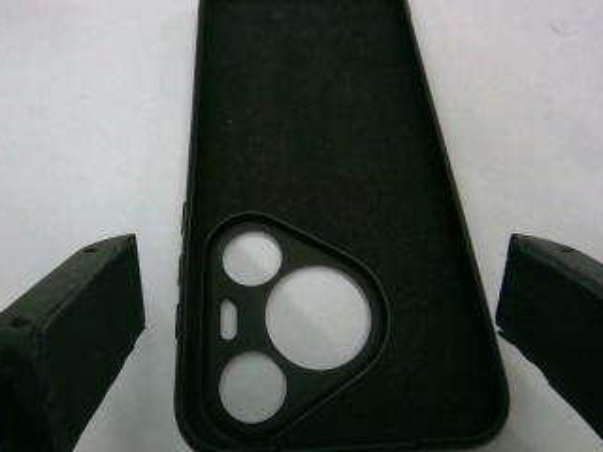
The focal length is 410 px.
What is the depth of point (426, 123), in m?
0.140
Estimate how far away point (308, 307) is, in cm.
11.5
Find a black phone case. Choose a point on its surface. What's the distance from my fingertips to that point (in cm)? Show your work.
Where the fingertips would meet: at (315, 249), depth ≈ 11.2 cm
Black phone case: at (319, 164), depth ≈ 13.4 cm
Forward = object depth - fingertip depth = 13.4 - 11.2 = 2.2 cm
Right of the fingertips ≈ 0.3 cm
Down from the fingertips ≈ -2.6 cm
Distance = √(forward² + right² + down²) = √(2.2² + 0.3² + (-2.6)²) = 3.4 cm
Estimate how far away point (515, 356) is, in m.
0.105
